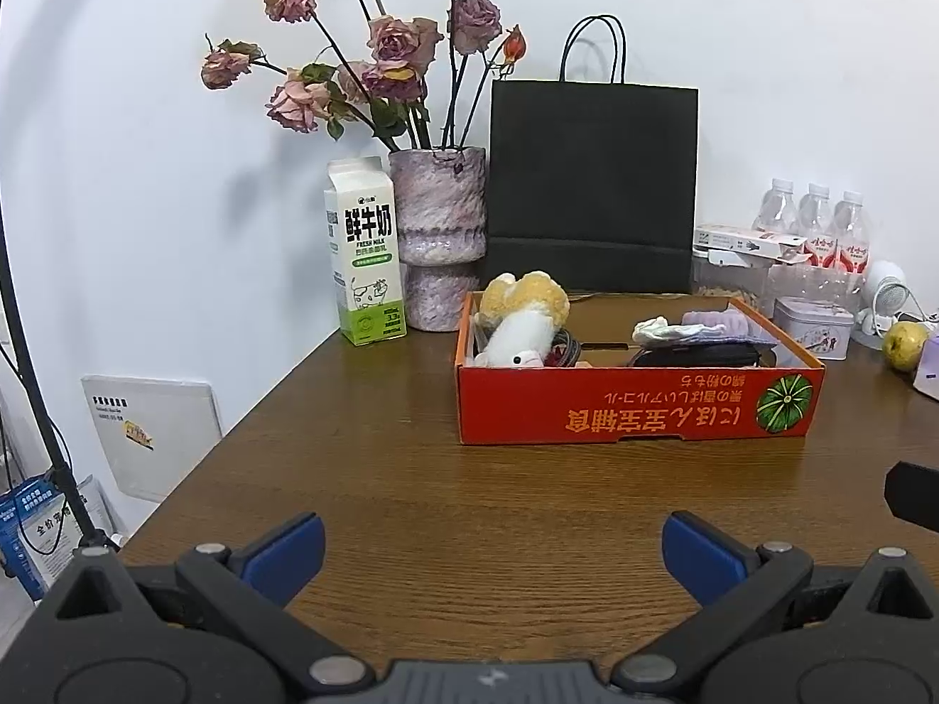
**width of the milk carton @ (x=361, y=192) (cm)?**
8.1cm

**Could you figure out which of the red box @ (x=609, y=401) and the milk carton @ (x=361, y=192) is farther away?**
the milk carton

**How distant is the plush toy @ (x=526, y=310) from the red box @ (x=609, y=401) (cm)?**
12.5cm

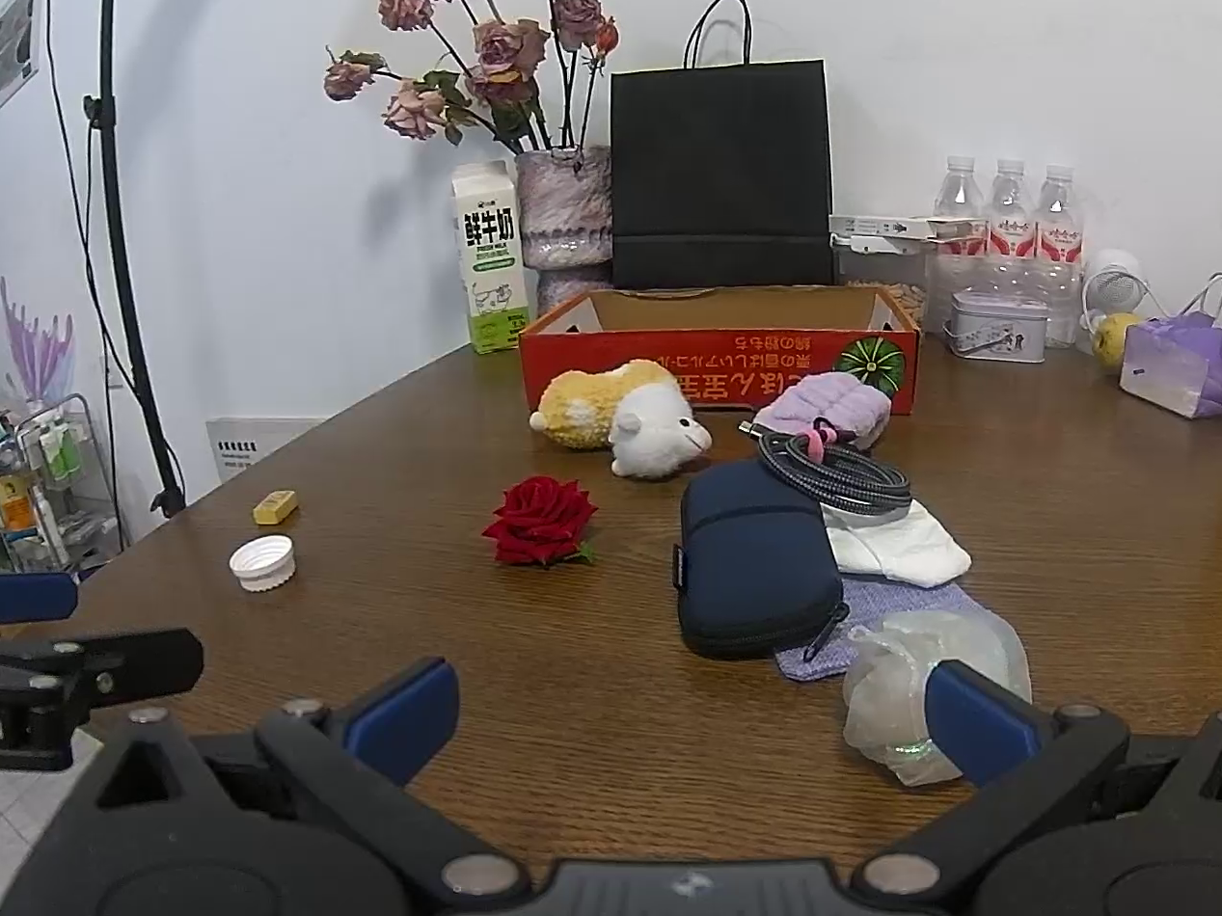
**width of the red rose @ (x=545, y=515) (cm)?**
4.9cm

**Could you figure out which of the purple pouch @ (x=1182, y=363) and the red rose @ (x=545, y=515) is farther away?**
the purple pouch

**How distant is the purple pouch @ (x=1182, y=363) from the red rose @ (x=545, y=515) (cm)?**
57.4cm

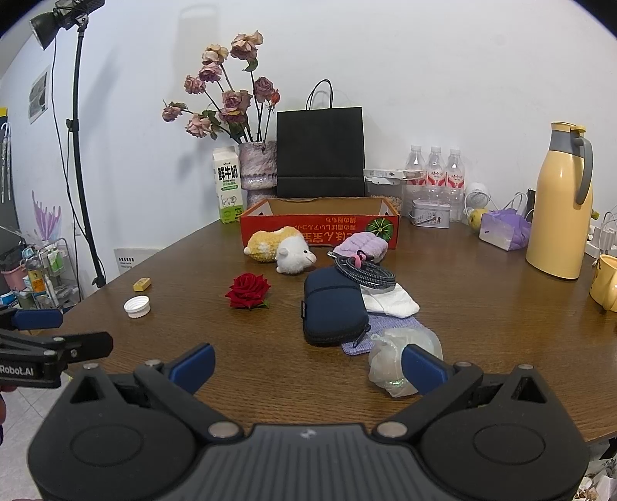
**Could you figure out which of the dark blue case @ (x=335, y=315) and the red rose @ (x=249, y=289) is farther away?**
the red rose

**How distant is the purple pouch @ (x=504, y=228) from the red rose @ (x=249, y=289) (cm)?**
57.4cm

